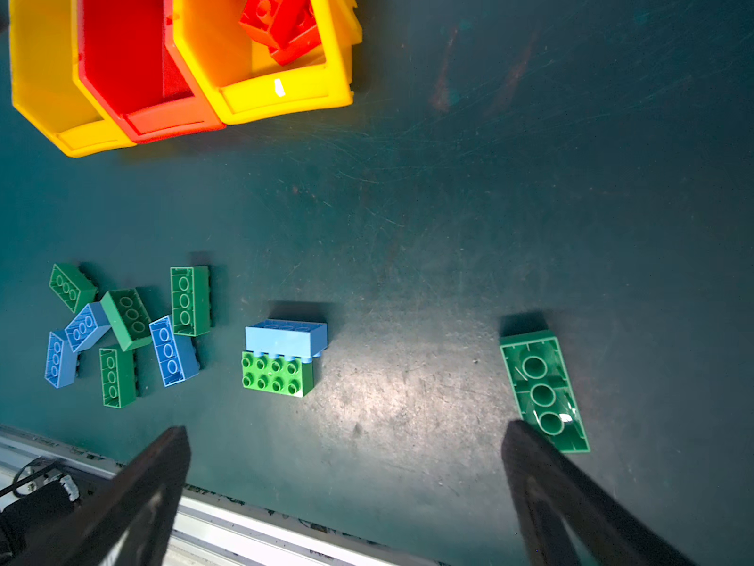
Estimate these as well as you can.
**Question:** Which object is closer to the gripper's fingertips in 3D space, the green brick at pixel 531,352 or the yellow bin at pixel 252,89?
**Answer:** green brick

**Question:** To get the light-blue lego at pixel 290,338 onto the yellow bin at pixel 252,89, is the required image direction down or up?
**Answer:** up

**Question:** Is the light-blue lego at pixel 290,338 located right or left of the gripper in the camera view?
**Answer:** left

